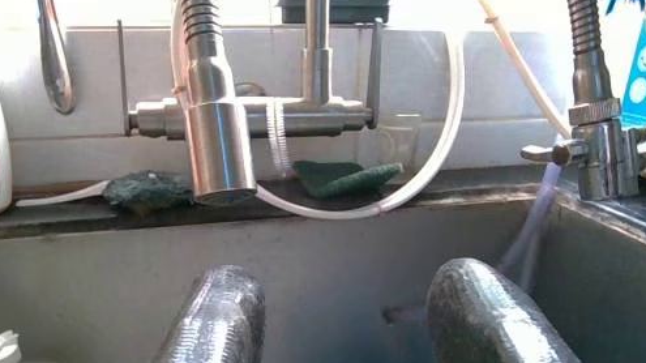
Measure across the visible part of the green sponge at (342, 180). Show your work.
True size ~ 7.0 cm
Edge pixels: (300, 179), (386, 182)
Size in the image = sqrt((386 - 300)**2 + (182 - 179)**2) = 86 px
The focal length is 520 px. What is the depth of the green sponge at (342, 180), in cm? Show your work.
Depth = focal length * true size / size in the image = 520 * 7.0 / 86 = 42.3 cm
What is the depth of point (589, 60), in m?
0.262
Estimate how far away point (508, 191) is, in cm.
44.5
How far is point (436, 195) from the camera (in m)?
0.432
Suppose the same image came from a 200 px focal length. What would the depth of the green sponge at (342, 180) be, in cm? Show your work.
Depth = focal length * true size / size in the image = 200 * 7.0 / 86 = 16.3 cm
